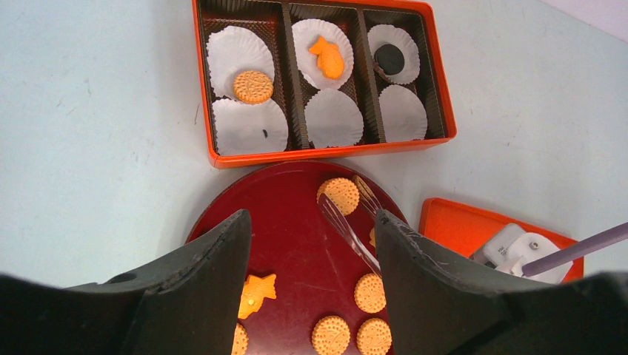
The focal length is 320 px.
Would you be wrong to say the orange box at pixel <438, 89> is in neither the centre nor the right of the picture?
yes

Which side should I shove the orange box at pixel <438, 89> from, right or left, so it slides out of the frame across the more distant side edge?
right

Should someone who says the tan cookie at pixel <252, 86> appears right of the gripper in the wrist camera view be corrected?
yes

If the tan cookie at pixel <252, 86> were pushed farther away from the gripper in the camera view, which side of the gripper would it end up on, left or right?
left

